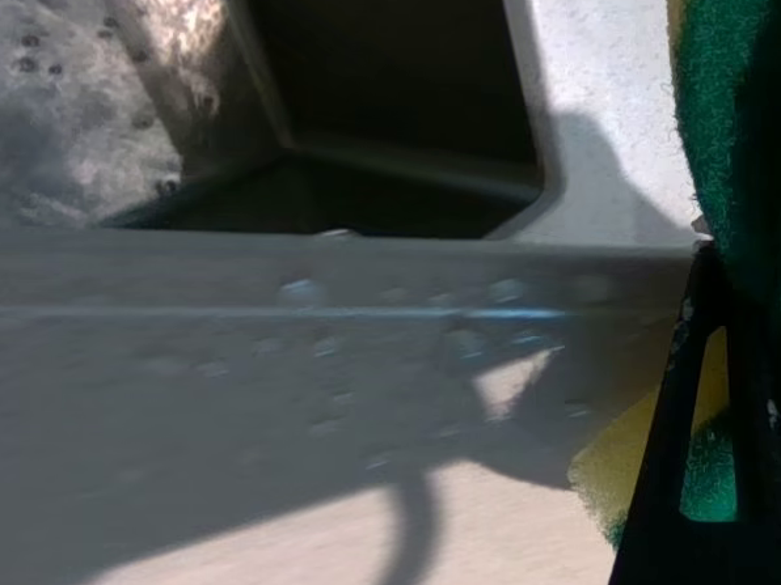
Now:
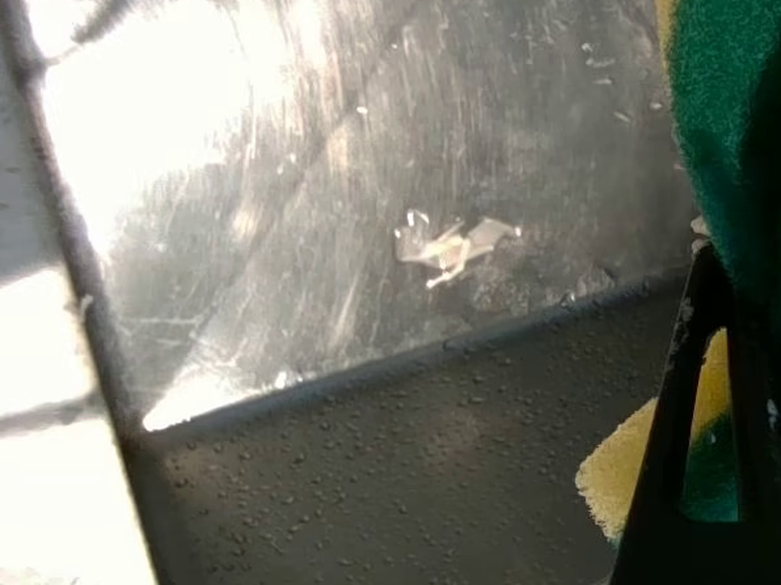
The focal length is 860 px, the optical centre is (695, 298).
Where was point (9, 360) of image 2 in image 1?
out of view
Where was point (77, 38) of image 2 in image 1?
out of view
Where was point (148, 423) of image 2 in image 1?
out of view
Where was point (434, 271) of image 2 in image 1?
out of view
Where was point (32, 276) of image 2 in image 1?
out of view
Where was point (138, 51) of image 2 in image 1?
out of view
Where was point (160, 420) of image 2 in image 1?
out of view
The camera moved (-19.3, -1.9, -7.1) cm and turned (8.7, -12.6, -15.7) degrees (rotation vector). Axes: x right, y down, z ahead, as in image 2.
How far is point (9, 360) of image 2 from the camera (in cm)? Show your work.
Same point in image 1: out of view, so can't triangulate
Depth by eye ≈ 17.1 cm
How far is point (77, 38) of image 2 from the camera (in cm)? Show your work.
Same point in image 1: out of view, so can't triangulate
Depth by eye ≈ 33.6 cm
